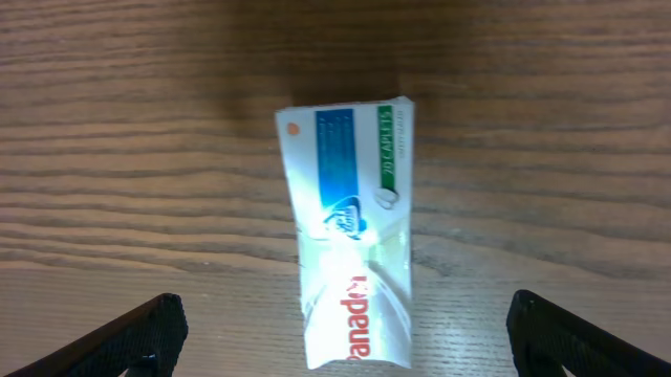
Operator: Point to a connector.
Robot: Not in view
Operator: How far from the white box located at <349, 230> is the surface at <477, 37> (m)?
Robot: 0.095 metres
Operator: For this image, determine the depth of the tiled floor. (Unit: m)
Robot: Not in view
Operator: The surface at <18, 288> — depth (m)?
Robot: 0.201 metres
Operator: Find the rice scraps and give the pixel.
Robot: Not in view
